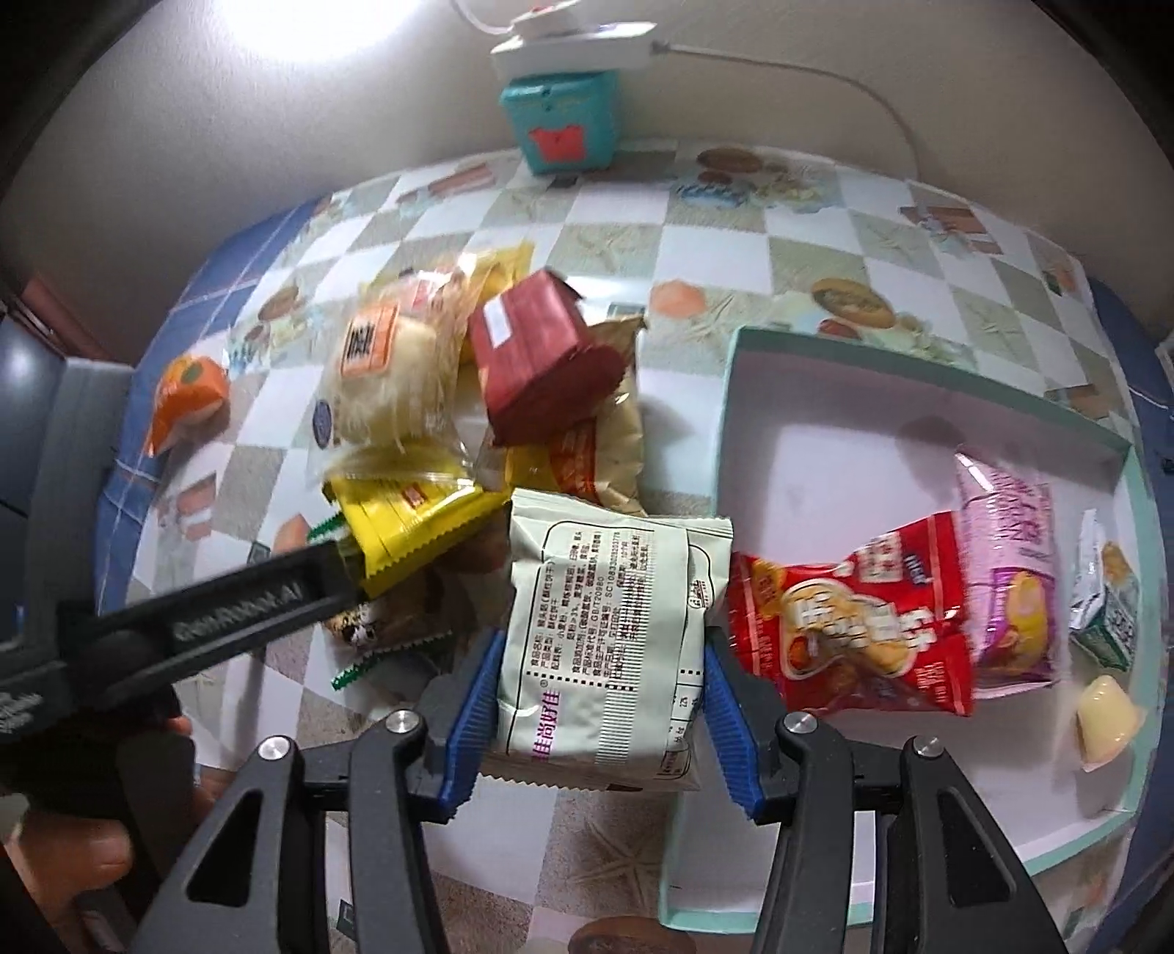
**Question:** Is the teal box at (556,144) a place that the green-white packet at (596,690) reaches by moving closer to the camera or farther from the camera?
**Answer:** Farther.

**Question:** Is the width of the green-white packet under 8.3 cm? Answer yes or no.
**Answer:** Yes.

**Question:** Vertical direction only, in the image: which way is the green-white packet from the teal box at (556,144), up or down?
**Answer:** Down.

